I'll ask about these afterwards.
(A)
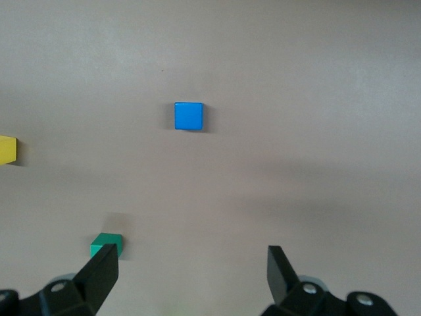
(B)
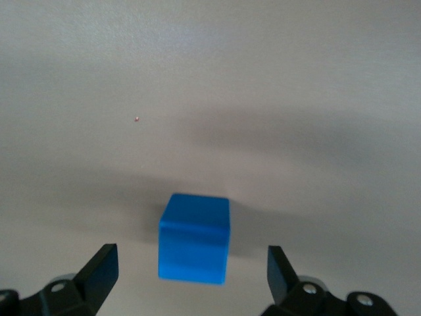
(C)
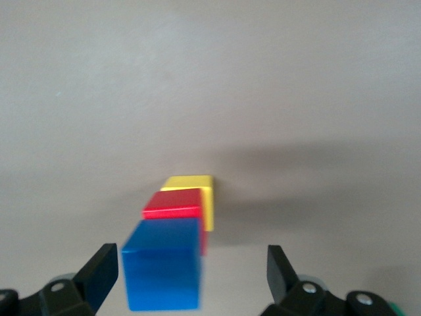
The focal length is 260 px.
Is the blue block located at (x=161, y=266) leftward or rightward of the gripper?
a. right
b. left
b.
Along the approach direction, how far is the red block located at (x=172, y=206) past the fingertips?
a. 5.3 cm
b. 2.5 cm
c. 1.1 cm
a.
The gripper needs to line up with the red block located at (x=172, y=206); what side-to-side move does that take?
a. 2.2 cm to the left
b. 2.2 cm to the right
a.
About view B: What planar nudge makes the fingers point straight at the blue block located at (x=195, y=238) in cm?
0.1 cm to the left; 0.3 cm up.
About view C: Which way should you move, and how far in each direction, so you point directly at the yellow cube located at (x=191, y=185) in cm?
1.0 cm to the left; 1.9 cm up.
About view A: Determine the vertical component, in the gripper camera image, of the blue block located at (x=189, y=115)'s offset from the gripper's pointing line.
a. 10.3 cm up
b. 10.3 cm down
a.
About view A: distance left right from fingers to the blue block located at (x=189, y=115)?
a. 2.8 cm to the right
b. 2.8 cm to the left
b.
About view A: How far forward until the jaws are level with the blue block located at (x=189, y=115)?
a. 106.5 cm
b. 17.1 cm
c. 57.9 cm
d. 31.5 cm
d.
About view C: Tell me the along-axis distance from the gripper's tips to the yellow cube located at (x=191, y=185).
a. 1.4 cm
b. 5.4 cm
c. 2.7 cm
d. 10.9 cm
d.
